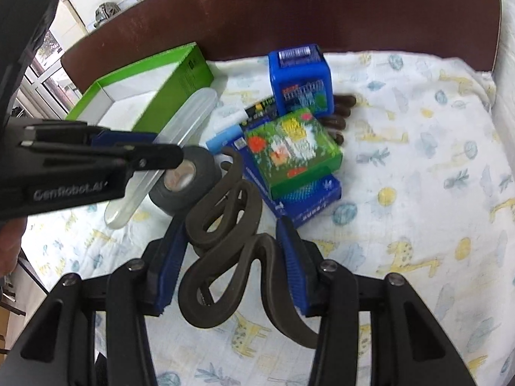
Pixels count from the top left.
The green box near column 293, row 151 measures 2.4 inches across.
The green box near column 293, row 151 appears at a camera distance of 6.7 inches.
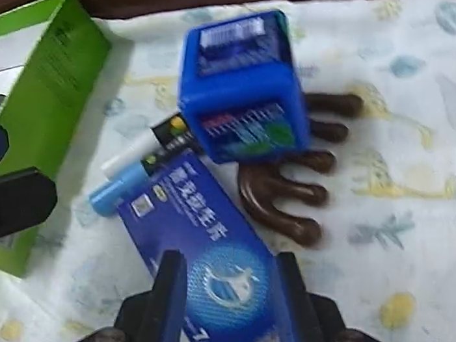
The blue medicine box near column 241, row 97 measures 2.1 inches across.
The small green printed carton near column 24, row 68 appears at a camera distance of 9.3 inches.
